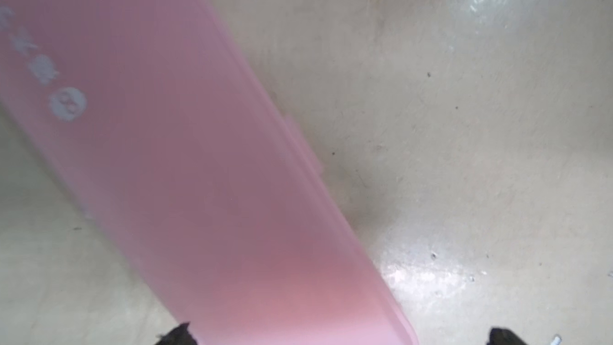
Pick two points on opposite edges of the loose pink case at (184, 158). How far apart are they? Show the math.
Real span: about 8.0 cm
Opposite edges: (97, 224), (268, 96)
Apparent span = sqrt((268 - 97)^2 + (224 - 96)^2) = 214 px
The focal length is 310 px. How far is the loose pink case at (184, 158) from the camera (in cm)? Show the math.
Depth = focal length * real span / apparent span = 310 * 8.0 / 214 = 11.6 cm
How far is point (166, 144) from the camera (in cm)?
11.9
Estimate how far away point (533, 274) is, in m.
0.154
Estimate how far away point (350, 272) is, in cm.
13.8
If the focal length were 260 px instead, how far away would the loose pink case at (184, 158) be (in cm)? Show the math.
Depth = focal length * real span / apparent span = 260 * 8.0 / 214 = 9.7 cm
